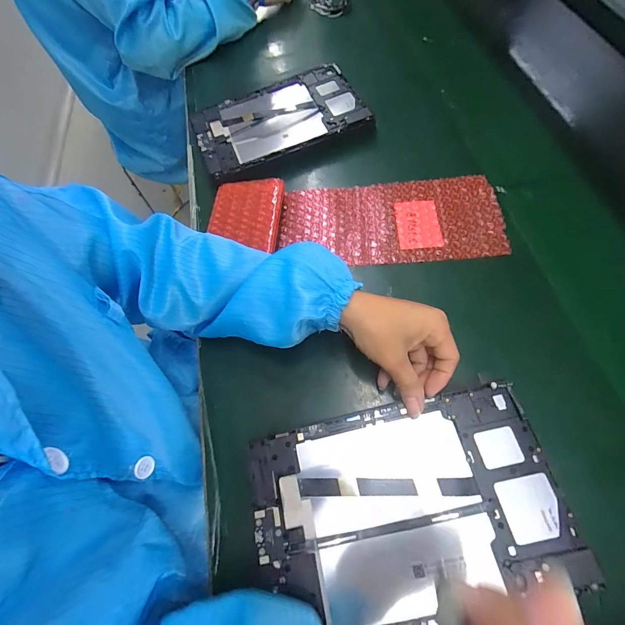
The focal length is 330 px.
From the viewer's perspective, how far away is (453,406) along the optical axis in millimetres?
290

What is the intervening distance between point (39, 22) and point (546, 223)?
922 millimetres

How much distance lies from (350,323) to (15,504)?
0.242 m

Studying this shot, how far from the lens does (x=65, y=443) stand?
0.228 m

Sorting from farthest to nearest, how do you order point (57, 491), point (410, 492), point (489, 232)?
point (489, 232)
point (410, 492)
point (57, 491)

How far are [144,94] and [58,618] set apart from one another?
2.856 ft

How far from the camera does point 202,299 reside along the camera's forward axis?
1.047 feet

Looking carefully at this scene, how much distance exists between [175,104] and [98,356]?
27.85 inches

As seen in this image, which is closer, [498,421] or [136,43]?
[498,421]

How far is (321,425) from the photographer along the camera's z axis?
0.980ft

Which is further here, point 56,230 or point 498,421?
point 498,421

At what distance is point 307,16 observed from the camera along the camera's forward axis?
65.3cm

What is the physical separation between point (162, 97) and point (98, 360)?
0.707m

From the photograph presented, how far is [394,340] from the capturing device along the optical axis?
0.903ft

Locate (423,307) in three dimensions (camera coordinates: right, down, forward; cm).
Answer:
(9.6, -0.5, 29.0)

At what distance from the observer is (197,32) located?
1.894 ft

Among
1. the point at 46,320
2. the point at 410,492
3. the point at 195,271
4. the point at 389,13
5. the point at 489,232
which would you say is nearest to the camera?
the point at 46,320

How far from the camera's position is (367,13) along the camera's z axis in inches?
23.03

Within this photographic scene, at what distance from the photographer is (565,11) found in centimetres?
61.0

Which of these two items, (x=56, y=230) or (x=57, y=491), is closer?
(x=57, y=491)

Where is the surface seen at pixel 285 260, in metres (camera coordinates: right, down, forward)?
(-0.024, -0.046, 0.294)

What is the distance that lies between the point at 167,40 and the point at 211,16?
0.284 ft

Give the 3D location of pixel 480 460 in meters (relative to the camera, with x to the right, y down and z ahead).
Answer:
(0.137, 0.121, 0.272)
